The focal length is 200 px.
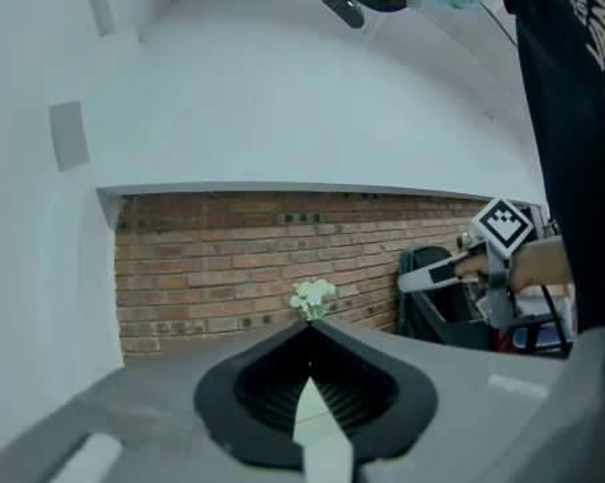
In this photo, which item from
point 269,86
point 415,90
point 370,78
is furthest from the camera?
point 415,90

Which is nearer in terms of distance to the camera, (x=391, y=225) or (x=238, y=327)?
(x=238, y=327)

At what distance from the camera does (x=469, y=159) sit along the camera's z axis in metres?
1.128

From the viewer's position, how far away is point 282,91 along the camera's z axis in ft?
2.475

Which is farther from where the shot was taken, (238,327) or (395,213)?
(395,213)

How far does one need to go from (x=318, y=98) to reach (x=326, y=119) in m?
0.132

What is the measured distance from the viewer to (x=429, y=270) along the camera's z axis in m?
0.240

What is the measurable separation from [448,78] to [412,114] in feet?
3.865

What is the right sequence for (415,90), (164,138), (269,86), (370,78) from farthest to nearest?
(415,90) → (370,78) → (269,86) → (164,138)

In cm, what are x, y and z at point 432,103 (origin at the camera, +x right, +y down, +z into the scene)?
(95.3, -98.3, 110.8)

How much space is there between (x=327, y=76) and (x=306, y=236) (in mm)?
851

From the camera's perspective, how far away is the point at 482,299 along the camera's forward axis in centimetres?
19.3

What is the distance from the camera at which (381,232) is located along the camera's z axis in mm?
986

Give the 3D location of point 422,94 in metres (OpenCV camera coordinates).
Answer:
(0.879, -1.045, 1.094)

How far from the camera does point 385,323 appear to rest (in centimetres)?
91.8

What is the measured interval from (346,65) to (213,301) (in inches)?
54.99

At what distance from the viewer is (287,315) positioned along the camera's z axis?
789 millimetres

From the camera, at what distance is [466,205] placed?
4.239 ft

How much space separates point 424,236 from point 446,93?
1367 millimetres

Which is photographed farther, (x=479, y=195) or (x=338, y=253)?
(x=479, y=195)

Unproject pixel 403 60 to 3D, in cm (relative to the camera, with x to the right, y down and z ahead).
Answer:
(81.6, -143.4, 113.0)

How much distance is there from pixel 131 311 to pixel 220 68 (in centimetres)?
109.3

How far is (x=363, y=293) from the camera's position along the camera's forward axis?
2.969 ft
